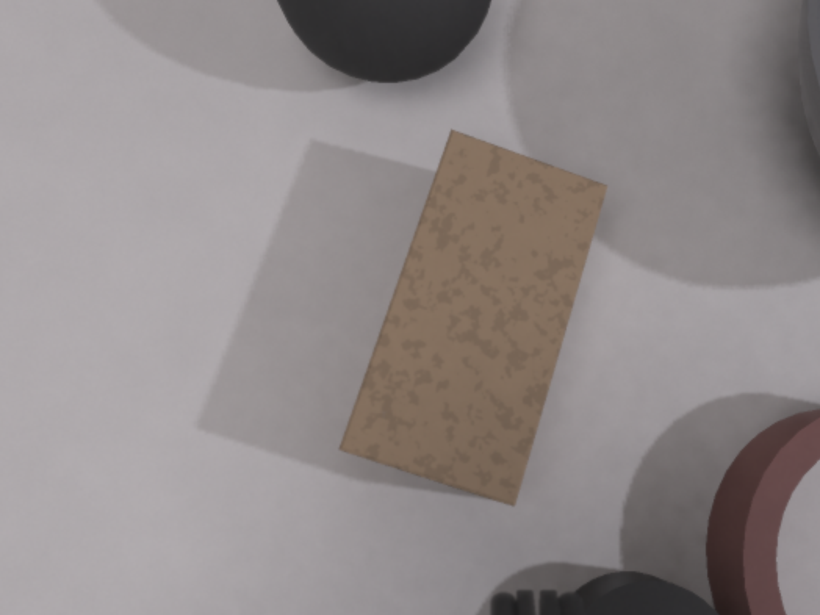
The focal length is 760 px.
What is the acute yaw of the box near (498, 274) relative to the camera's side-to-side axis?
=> 71 deg
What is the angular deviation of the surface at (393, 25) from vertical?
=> 27 deg
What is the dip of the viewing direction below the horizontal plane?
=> 78 deg
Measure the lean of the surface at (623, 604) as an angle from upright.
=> 90 deg
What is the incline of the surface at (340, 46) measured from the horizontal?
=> 80 deg
